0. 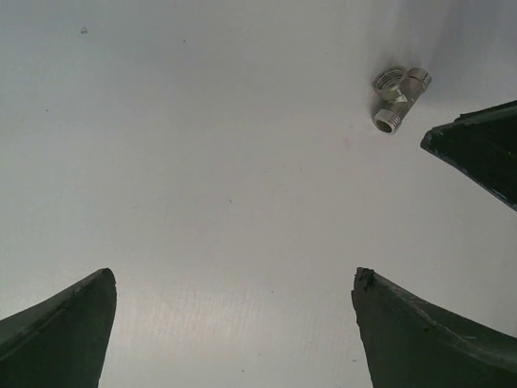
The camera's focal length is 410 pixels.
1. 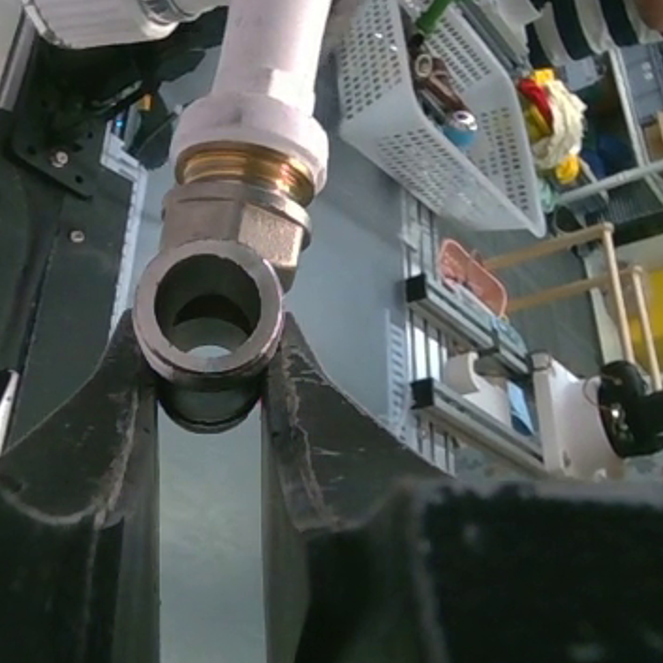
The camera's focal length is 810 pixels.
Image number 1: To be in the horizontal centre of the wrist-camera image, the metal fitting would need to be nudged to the right.
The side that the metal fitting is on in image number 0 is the right.
